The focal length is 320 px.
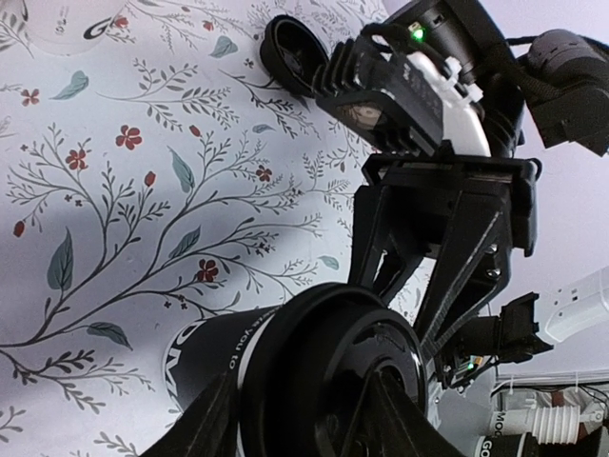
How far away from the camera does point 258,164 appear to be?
0.241 m

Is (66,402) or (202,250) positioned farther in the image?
(202,250)

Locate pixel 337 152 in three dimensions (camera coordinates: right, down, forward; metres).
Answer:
(0.035, -0.071, 0.316)

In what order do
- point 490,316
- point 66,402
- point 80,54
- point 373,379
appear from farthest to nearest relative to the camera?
1. point 490,316
2. point 80,54
3. point 66,402
4. point 373,379

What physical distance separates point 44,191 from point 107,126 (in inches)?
2.15

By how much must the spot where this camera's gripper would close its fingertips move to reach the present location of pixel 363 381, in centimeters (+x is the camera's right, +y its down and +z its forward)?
(1.8, -0.4, -0.4)

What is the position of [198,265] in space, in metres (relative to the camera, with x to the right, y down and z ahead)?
(-0.064, 0.025, 0.192)

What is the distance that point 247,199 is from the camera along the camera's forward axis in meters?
0.228

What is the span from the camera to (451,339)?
0.409 m

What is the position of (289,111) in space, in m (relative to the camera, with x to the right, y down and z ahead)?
(-0.011, -0.100, 0.278)

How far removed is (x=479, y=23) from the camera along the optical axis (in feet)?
0.478

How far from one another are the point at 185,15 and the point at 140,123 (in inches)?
4.39

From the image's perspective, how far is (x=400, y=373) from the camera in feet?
0.337

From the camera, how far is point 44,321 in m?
0.121

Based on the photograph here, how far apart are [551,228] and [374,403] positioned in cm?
62.5

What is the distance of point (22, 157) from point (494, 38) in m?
0.274

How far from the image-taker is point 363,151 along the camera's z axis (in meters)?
0.352

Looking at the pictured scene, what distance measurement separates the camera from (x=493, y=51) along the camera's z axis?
0.504 feet

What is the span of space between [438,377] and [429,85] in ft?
1.320

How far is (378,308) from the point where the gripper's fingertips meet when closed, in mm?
35

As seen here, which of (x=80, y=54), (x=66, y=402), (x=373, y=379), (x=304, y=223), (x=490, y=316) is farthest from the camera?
(x=490, y=316)

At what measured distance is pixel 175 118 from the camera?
0.197 m

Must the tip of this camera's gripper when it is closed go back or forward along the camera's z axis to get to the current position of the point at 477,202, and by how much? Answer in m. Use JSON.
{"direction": "forward", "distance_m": 0.033}

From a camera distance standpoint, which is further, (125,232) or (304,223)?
(304,223)

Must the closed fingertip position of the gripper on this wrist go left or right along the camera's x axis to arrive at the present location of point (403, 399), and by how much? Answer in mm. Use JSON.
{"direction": "right", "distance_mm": 26}

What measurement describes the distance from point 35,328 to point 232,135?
0.180 meters

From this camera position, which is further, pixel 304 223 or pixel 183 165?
pixel 304 223
